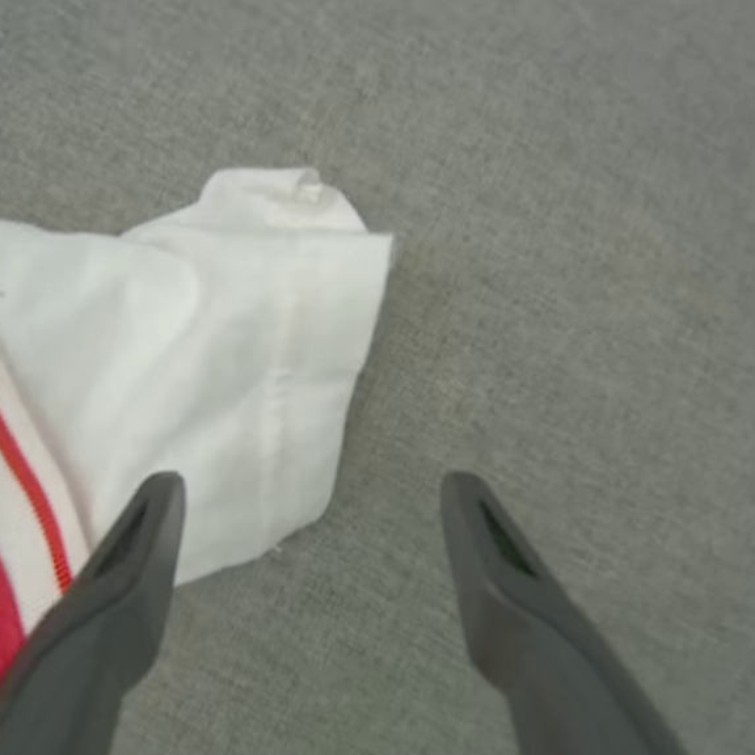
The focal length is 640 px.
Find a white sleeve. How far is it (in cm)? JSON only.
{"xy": [185, 327], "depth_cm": 12.0}
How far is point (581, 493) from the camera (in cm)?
15.7
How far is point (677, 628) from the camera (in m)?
0.158
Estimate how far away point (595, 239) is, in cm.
16.4
